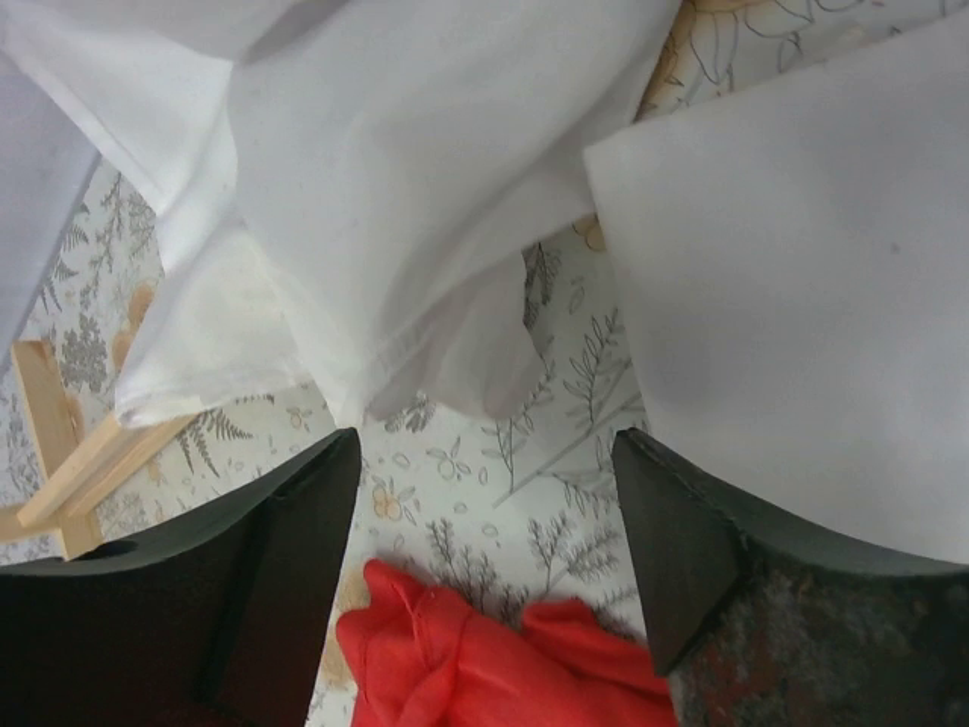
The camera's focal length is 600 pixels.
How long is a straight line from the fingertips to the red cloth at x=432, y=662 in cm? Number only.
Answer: 10.9
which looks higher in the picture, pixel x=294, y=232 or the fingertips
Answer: pixel x=294, y=232
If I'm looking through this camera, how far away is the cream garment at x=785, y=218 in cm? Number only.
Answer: 16.0
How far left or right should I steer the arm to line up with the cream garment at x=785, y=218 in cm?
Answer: 8.1 right
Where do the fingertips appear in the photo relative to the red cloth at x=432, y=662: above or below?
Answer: above
